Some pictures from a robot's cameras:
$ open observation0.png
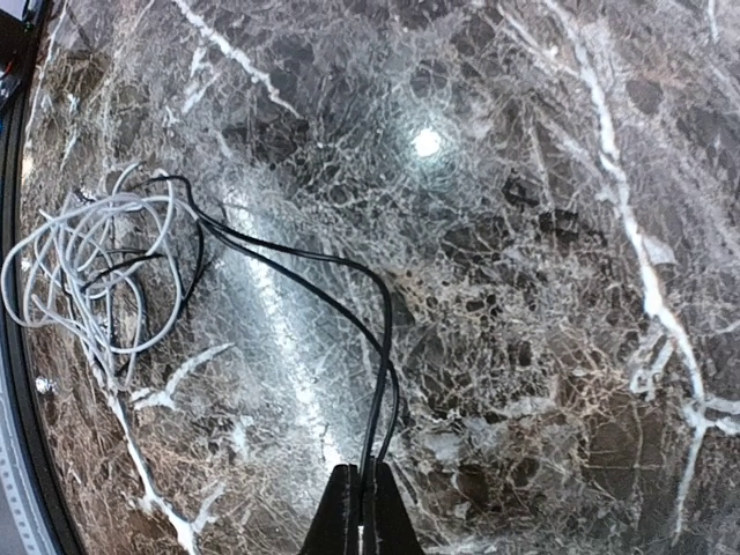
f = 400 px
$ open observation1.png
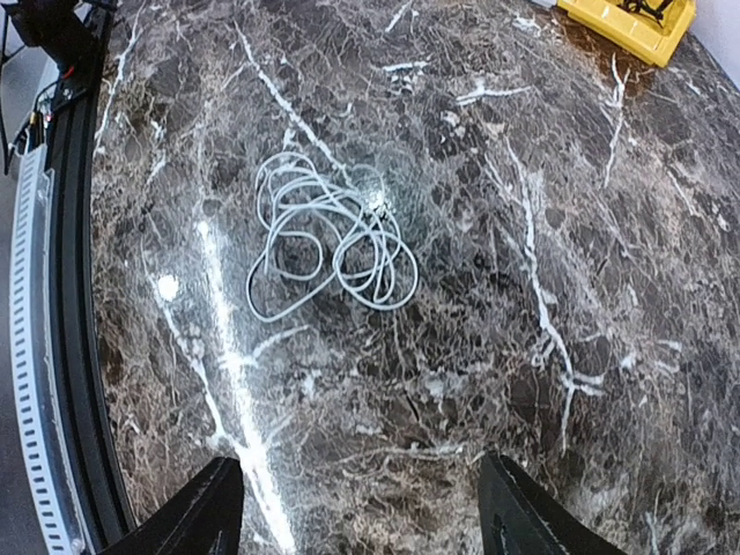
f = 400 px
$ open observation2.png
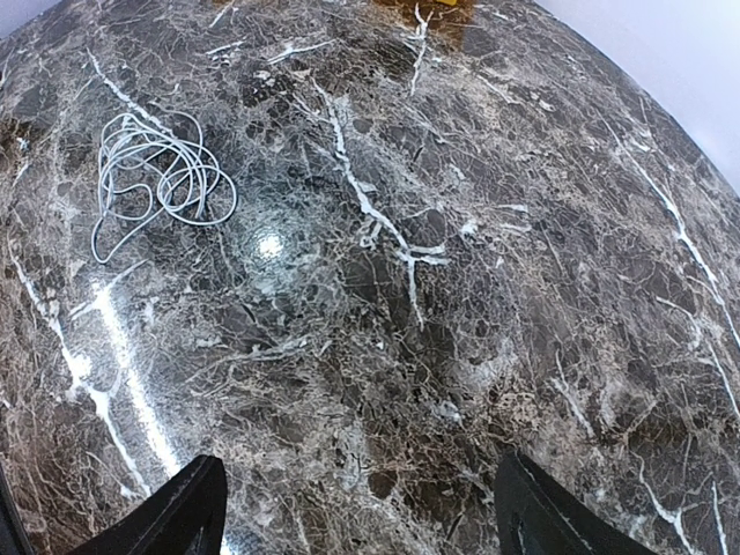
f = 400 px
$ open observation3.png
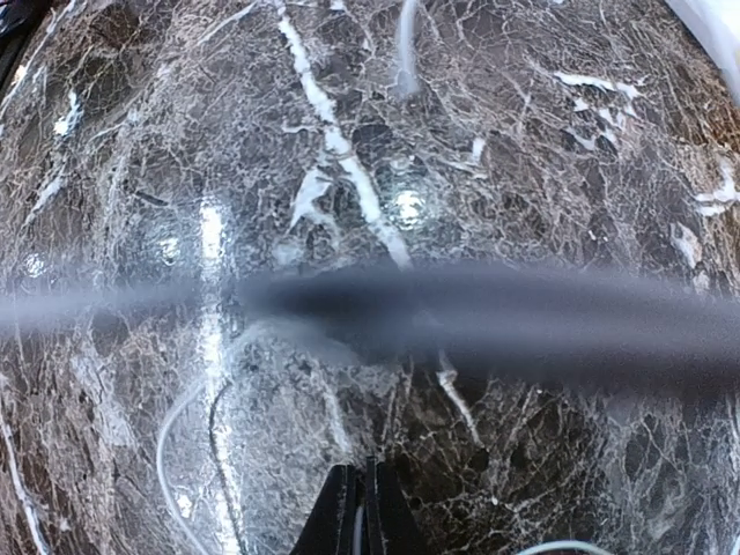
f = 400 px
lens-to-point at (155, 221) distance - 12 centimetres
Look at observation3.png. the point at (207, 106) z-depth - 13 centimetres
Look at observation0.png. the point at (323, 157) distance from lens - 15 centimetres
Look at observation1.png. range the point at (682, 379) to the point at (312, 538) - 28 centimetres
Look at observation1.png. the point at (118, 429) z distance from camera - 25 centimetres
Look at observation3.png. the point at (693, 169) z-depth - 11 centimetres
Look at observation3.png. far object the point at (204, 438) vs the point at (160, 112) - The point at (160, 112)
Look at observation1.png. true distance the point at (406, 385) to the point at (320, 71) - 27 centimetres
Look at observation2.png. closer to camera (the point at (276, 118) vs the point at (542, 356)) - The point at (542, 356)
